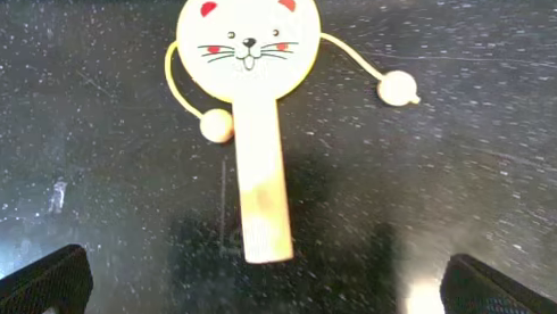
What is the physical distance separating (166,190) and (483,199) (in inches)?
4.41

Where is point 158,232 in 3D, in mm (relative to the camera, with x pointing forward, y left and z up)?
(134, 43, -27)

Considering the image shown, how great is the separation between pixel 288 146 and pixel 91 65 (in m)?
0.082

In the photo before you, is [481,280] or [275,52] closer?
[481,280]

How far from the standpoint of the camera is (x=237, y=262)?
0.435ft

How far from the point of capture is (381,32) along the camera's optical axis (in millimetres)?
137

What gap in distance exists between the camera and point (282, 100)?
0.446 feet

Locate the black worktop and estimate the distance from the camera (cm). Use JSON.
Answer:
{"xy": [42, 104], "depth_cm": 13.8}

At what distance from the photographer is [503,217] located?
0.131 metres

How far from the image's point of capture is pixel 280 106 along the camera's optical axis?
13.6 cm

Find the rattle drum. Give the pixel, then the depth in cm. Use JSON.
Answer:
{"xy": [248, 47], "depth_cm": 12.6}

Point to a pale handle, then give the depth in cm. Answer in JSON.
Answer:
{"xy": [258, 104], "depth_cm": 12.3}

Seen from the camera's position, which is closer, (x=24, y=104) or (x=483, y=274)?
(x=483, y=274)

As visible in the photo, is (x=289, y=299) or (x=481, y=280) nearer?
(x=481, y=280)

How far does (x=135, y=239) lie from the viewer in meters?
0.134

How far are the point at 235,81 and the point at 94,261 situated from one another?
83 millimetres

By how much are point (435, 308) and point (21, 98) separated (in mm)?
170

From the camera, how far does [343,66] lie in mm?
136

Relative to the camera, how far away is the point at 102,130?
137 mm

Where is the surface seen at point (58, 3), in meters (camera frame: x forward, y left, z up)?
(0.141, 0.087, 0.060)
